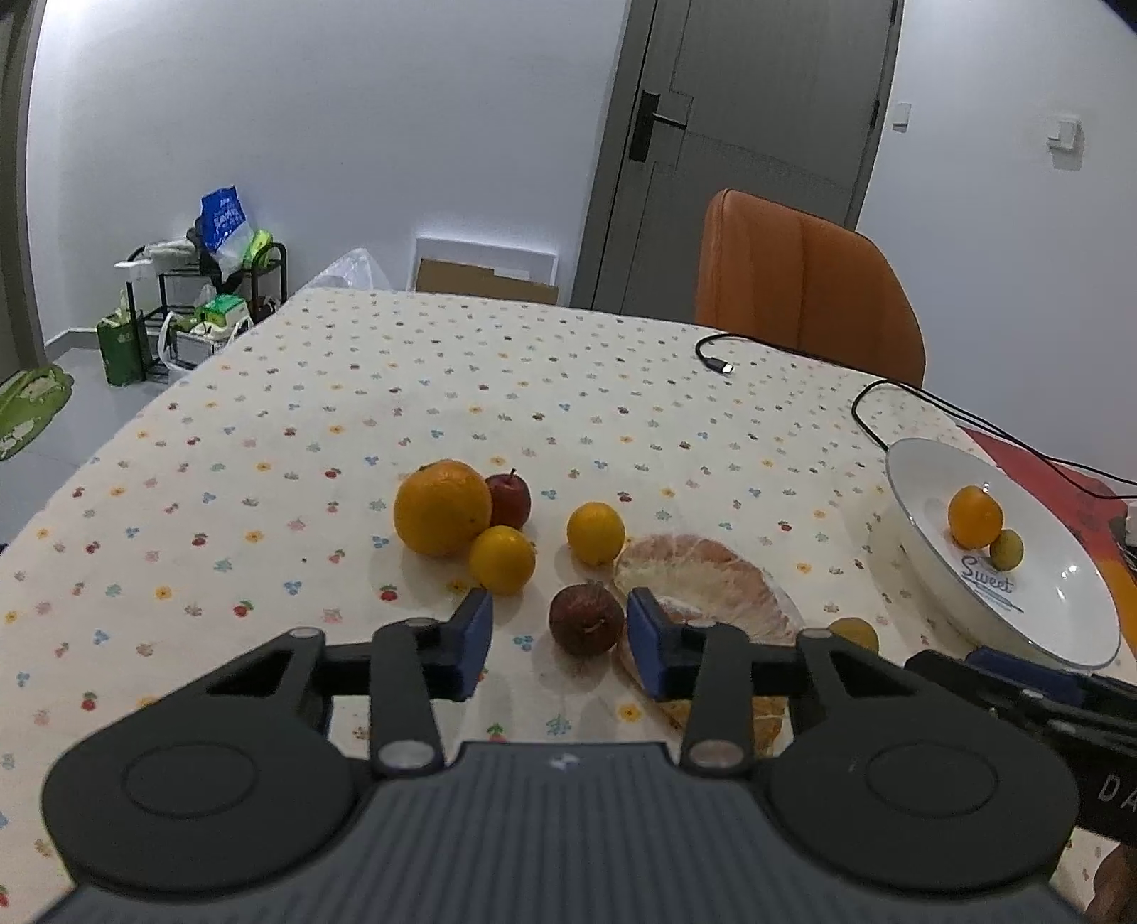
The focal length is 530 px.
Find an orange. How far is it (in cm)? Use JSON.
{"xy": [444, 505], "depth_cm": 19.0}
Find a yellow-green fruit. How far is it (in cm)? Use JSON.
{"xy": [1004, 553], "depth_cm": 24.8}
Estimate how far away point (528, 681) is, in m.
0.17
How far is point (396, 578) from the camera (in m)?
0.19
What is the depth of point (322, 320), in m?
0.38
